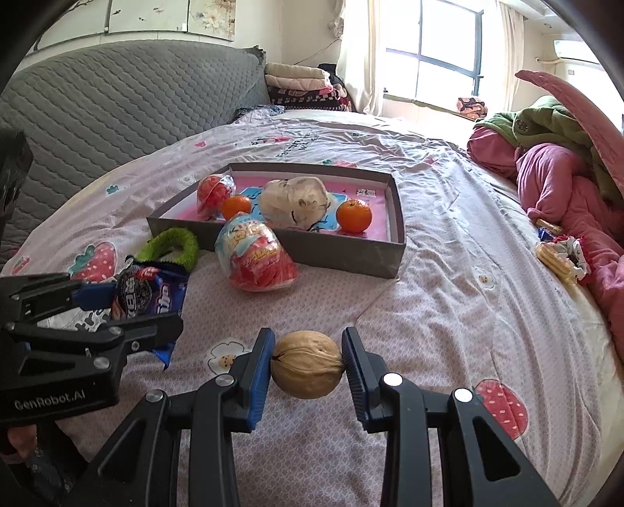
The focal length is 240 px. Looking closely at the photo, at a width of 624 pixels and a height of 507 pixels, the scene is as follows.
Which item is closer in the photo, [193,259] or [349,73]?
[193,259]

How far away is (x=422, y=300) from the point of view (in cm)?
19.7

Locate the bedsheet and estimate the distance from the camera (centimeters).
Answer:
[448,311], 18.2 centimeters

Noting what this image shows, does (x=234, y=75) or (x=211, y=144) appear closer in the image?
(x=211, y=144)

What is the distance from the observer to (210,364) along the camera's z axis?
0.509ft

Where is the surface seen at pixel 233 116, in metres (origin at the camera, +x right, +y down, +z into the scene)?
(-0.457, -0.933, 1.157)

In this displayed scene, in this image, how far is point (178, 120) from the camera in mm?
790

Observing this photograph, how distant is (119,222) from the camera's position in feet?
1.026

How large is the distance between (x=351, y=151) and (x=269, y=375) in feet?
1.991

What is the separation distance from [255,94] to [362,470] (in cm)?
192.8

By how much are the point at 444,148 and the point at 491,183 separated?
222 millimetres

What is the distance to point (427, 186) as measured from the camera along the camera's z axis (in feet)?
1.358

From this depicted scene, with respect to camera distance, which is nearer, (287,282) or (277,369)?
(277,369)

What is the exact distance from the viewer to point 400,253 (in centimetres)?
20.2

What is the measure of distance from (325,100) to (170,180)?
1.711m

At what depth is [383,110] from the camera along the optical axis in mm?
2204

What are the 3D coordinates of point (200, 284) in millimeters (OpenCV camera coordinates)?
(-101, 11, 206)

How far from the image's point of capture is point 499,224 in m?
0.305
